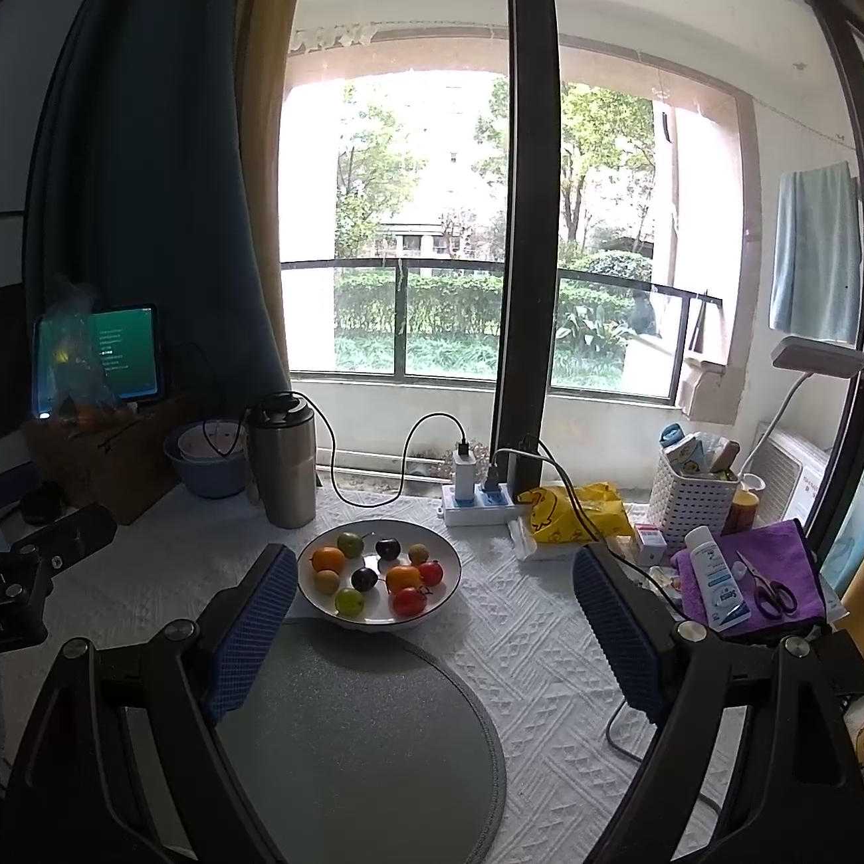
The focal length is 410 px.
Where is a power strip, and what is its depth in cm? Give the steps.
Position in the image: (494, 508)
Edges: (441, 506), (515, 503)
Apparent size = √((515 − 441)² + (506 − 503)²) = 74 px
Actual size ≈ 10.3 cm
Distance = focal length × actual size / apparent size = 410 × 10.3 / 74 = 57.1 cm
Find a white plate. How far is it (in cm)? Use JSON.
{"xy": [375, 610], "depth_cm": 38.9}
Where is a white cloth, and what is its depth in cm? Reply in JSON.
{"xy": [516, 634], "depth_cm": 36.5}
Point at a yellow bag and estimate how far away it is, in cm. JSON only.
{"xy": [553, 520], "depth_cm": 46.7}
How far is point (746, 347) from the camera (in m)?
1.684
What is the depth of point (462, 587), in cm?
43.2
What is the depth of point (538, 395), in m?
0.600
